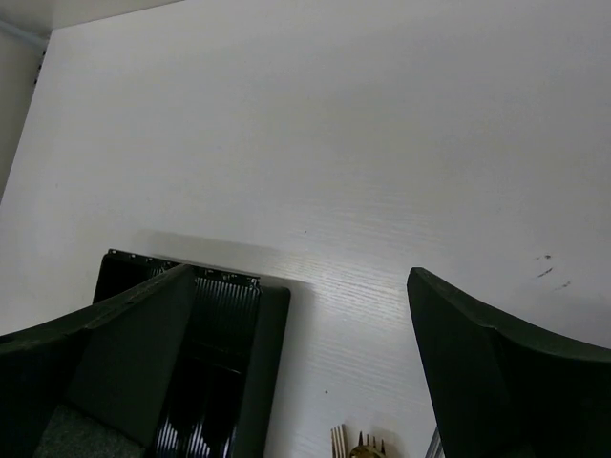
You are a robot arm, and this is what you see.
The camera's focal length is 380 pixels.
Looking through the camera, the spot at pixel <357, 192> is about 34.5 centimetres away.
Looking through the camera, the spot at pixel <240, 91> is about 43.8 centimetres away.
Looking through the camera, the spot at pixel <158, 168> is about 47.7 centimetres away.
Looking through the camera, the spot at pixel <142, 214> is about 47.2 centimetres away.
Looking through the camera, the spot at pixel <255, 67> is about 43.4 centimetres away.
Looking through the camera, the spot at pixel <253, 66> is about 43.6 centimetres away.
